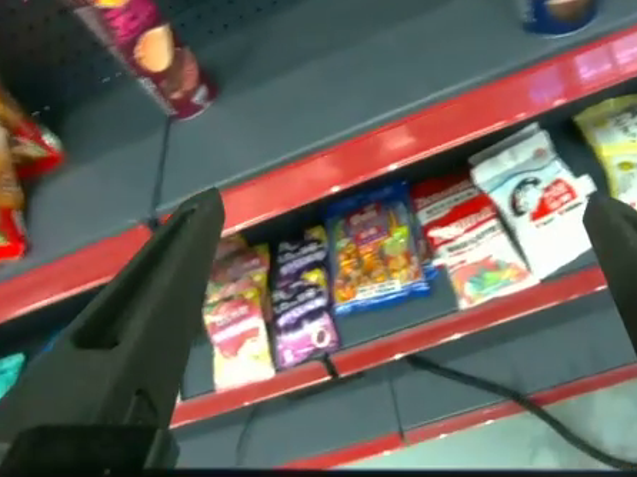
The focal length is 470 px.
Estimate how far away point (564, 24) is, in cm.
39.3
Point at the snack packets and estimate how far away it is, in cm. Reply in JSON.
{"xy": [387, 249], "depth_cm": 81.1}
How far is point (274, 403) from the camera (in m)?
1.18
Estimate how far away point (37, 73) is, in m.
0.64
